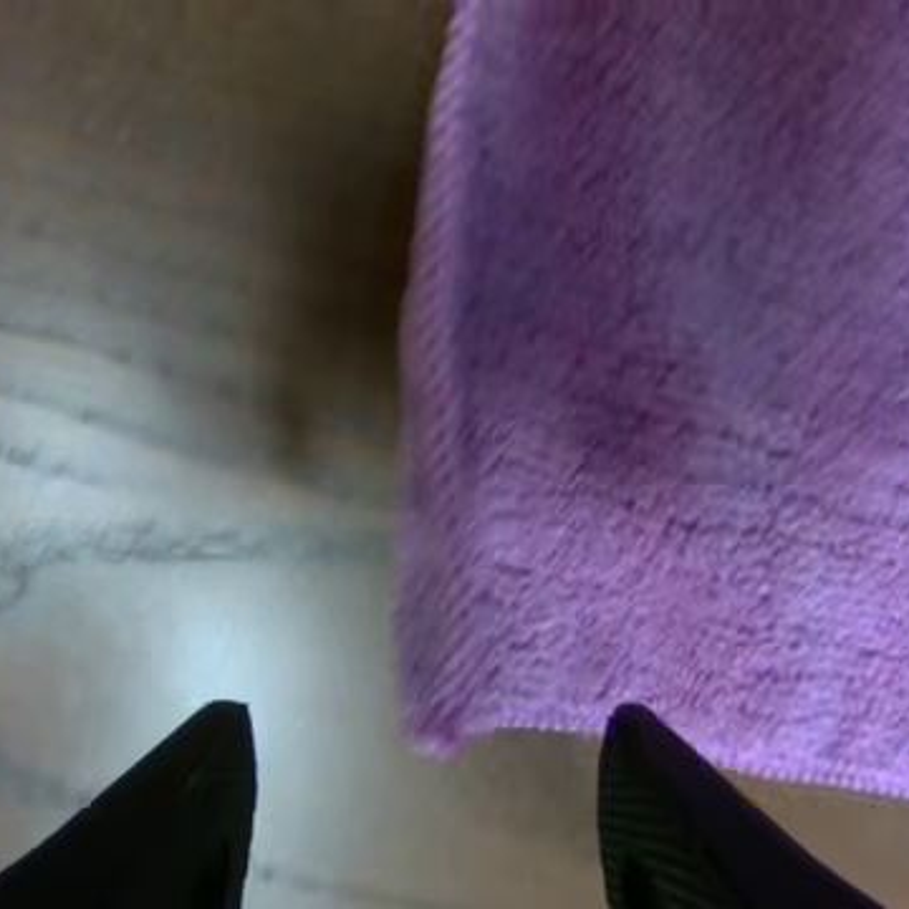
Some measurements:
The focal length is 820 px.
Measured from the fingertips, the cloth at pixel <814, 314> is 9 centimeters away.
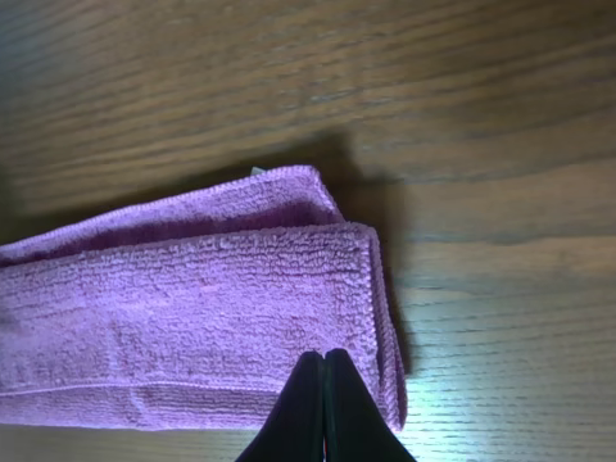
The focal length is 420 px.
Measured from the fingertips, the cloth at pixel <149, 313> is 13 centimeters away.
